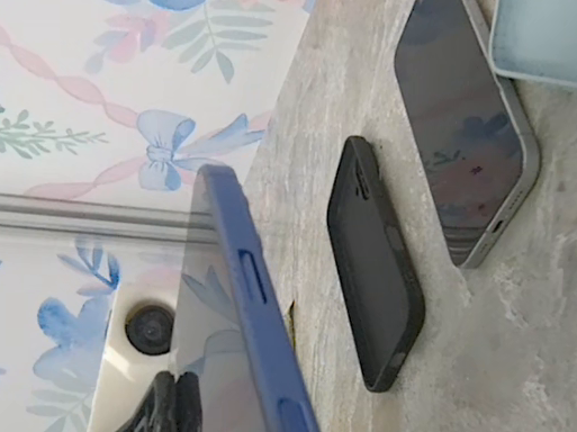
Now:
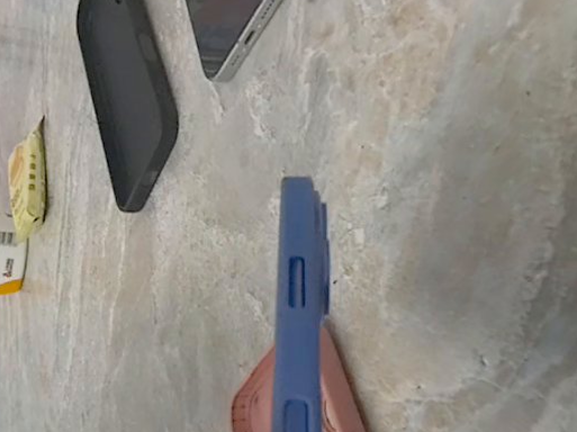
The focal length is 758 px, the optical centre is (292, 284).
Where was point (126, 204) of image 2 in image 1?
[373, 384]
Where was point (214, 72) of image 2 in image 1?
[461, 260]
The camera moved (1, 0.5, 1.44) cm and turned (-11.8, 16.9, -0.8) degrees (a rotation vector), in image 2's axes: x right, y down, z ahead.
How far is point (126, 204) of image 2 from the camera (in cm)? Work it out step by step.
Match in image 1: (373, 384)
Lens distortion: small, but non-square pixels can throw off triangulation
Estimated depth ~ 41.4 cm
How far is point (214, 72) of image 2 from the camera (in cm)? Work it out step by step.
Match in image 1: (461, 260)
Lens distortion: small, but non-square pixels can throw off triangulation
Estimated depth ~ 33.4 cm
